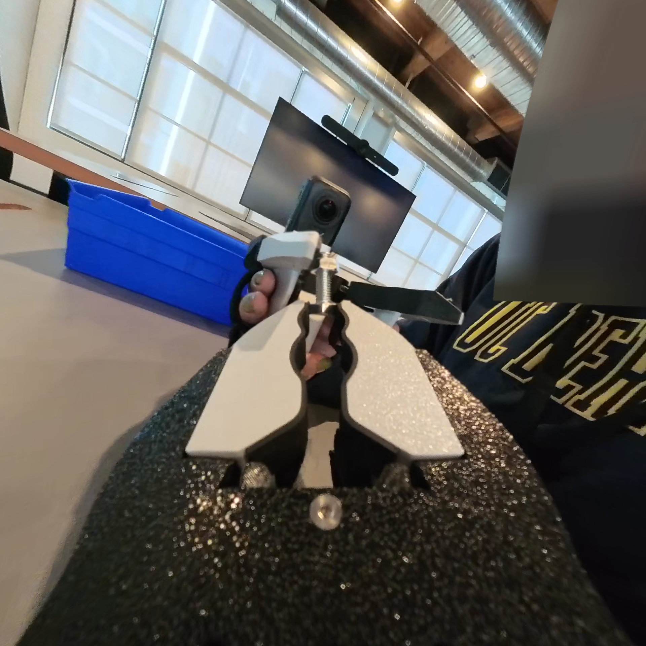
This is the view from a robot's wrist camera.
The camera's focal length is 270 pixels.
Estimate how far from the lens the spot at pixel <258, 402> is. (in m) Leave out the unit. 0.08
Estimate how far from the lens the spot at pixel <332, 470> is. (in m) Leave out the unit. 0.23
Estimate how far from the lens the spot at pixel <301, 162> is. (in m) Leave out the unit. 2.60
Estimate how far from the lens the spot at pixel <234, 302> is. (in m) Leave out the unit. 0.19
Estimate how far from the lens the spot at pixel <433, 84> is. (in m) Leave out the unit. 3.24
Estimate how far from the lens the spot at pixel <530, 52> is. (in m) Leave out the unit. 1.98
